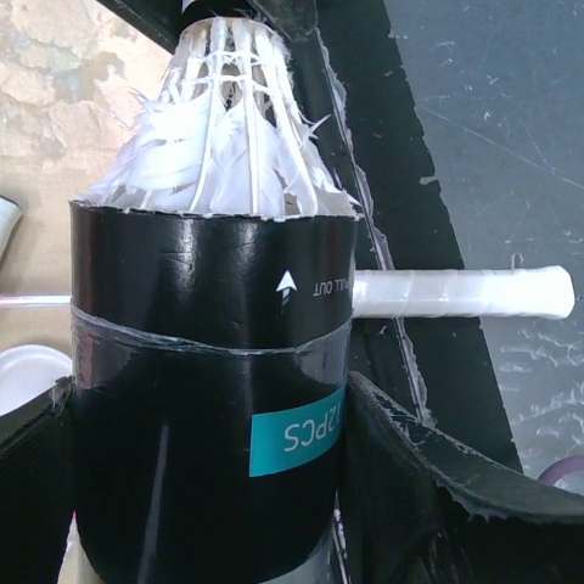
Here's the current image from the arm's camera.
Does the white lid lie closer than 0.09 metres to the tips of the claw?
Options: No | Yes
No

How far forward, along the gripper's axis, is the white feather shuttlecock from the tips of the jaws?
0.007 metres

Under 0.03 metres from my fingertips to the black shuttlecock tube at (212, 295)?
Options: Yes | No
No

